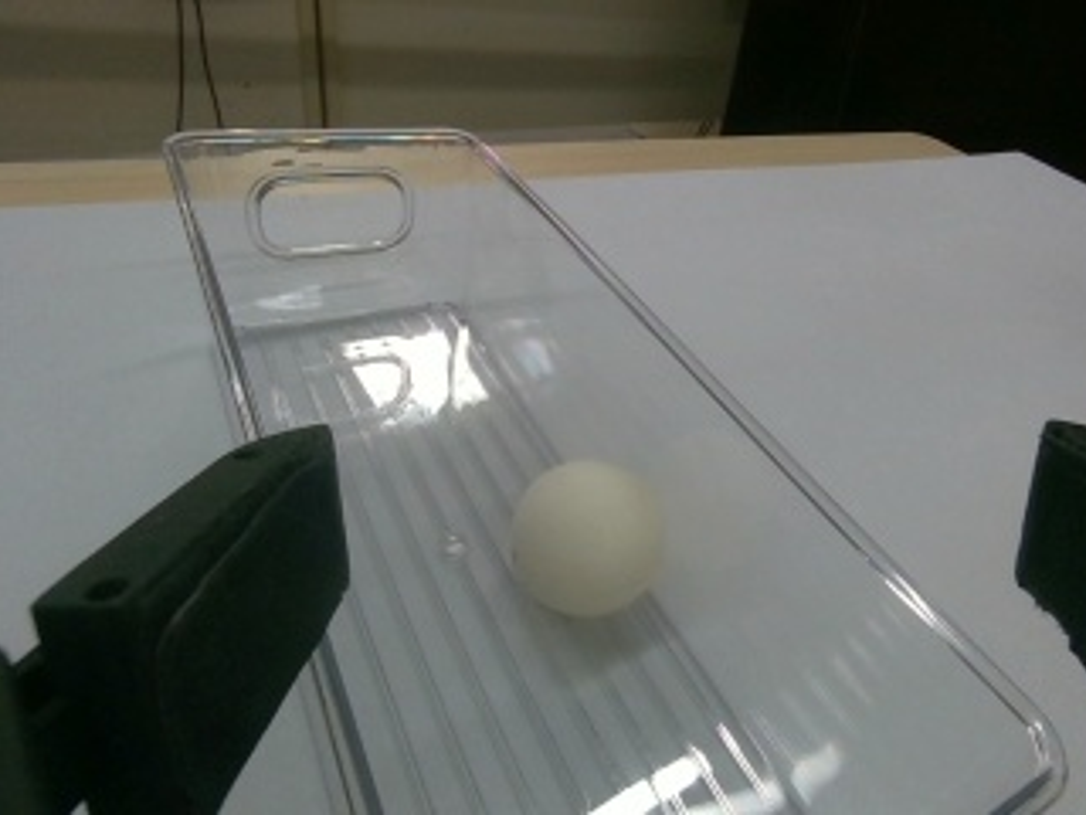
Q1. Ignore everything else; how wide is the ball?
A) 2.4cm
B) 4.0cm
C) 1.4cm
D) 0.9cm
A1. B

Q2. Estimate depth: the ball.
A) 34.4cm
B) 18.4cm
A2. B

Q3. What distance is the tray from the camera at?
A) 24.6cm
B) 35.2cm
C) 17.1cm
A3. A

